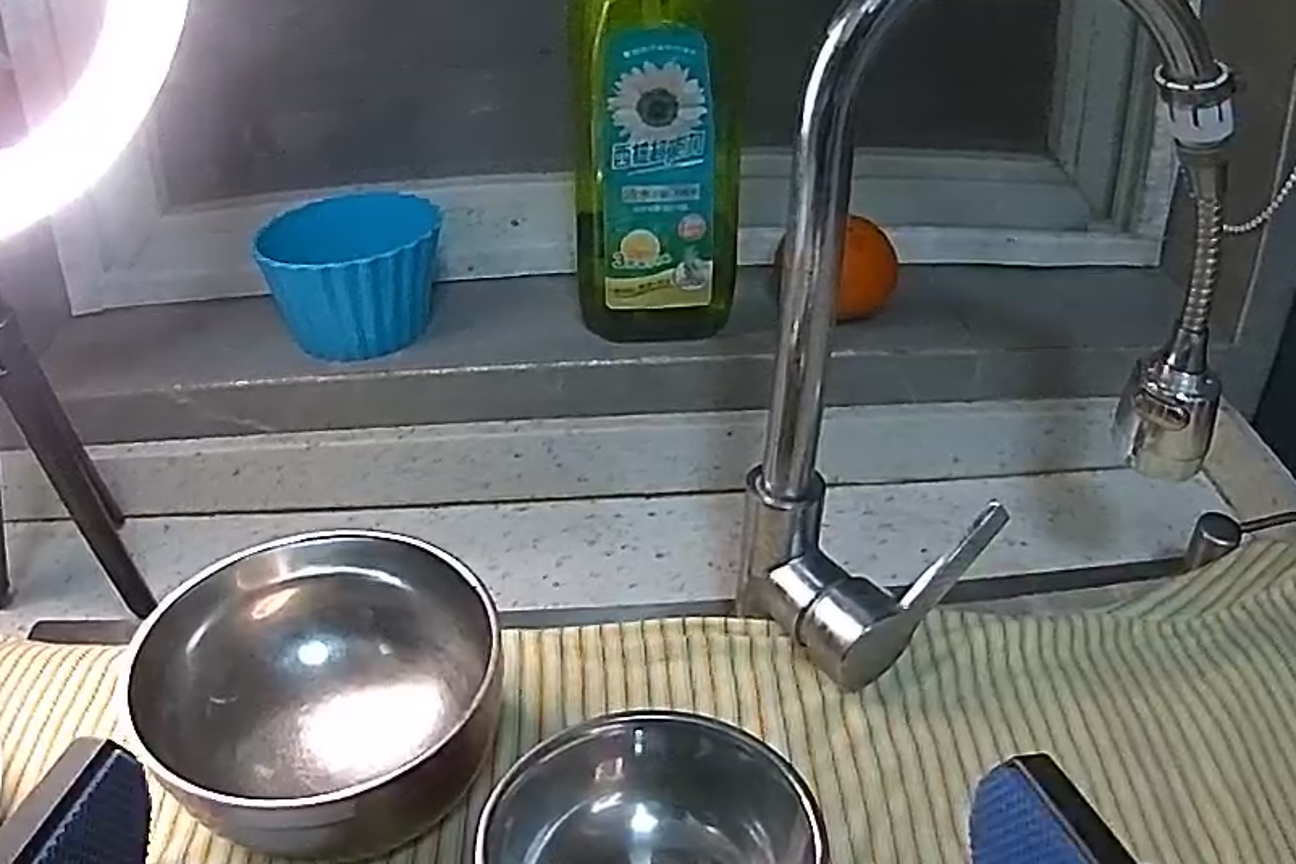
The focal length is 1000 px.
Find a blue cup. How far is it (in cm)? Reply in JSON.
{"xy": [364, 291], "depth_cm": 53.0}
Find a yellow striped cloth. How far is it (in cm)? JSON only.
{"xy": [1235, 721], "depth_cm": 36.0}
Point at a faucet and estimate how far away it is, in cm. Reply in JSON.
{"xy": [839, 619], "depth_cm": 39.8}
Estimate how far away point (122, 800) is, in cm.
9.9
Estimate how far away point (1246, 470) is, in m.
0.50
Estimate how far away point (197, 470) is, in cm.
57.4
